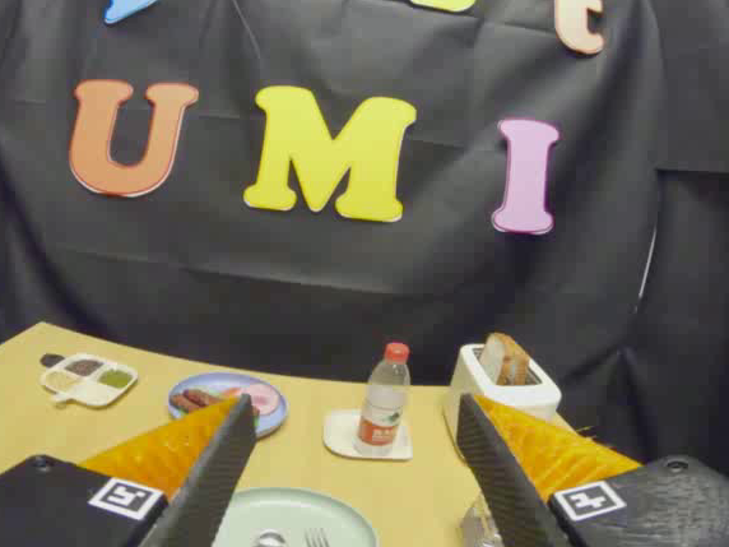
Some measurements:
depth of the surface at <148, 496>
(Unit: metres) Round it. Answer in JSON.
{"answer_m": 0.07}

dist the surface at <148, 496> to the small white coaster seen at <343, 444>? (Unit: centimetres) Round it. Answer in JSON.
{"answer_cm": 58}

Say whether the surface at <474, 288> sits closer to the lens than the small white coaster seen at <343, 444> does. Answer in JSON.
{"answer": false}

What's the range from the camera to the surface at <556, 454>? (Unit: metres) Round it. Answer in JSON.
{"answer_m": 0.10}

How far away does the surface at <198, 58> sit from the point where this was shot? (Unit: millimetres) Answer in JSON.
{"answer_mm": 738}

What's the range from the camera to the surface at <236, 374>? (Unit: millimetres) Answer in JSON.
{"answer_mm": 723}

